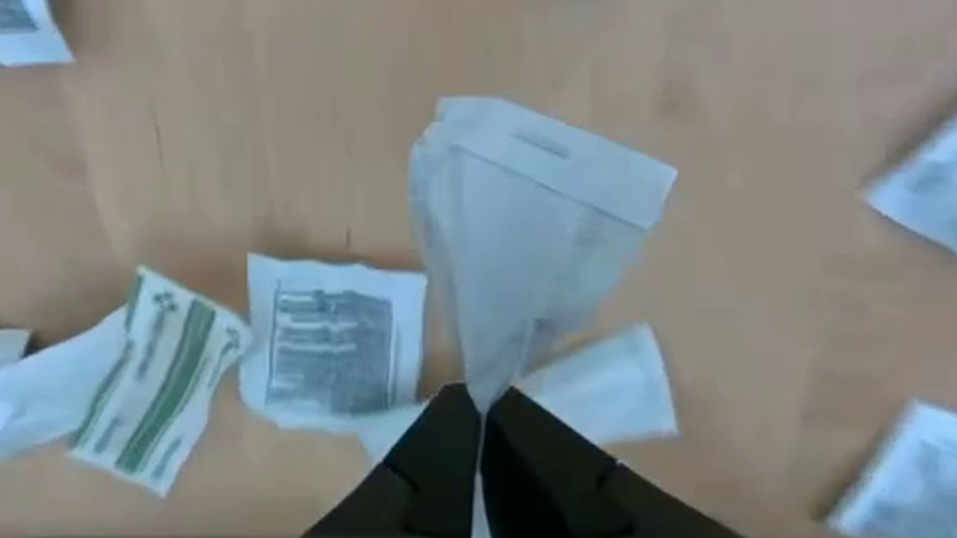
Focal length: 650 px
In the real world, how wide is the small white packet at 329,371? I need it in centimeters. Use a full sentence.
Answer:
The breadth of the small white packet at 329,371 is about 4.9 cm.
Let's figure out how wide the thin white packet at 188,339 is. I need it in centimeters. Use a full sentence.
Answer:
The thin white packet at 188,339 has a width of 3.0 cm.
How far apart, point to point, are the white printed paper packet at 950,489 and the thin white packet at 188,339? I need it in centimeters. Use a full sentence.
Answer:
The straight-line distance between the white printed paper packet at 950,489 and the thin white packet at 188,339 is 23.0 cm.
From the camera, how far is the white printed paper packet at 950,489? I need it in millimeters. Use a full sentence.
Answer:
The camera is separated from the white printed paper packet at 950,489 by 190 mm.
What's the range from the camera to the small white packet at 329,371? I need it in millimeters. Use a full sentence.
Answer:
The small white packet at 329,371 appears at a camera distance of 192 mm.
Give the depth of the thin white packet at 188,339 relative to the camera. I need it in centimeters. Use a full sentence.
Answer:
The range from the camera to the thin white packet at 188,339 is 18.8 cm.
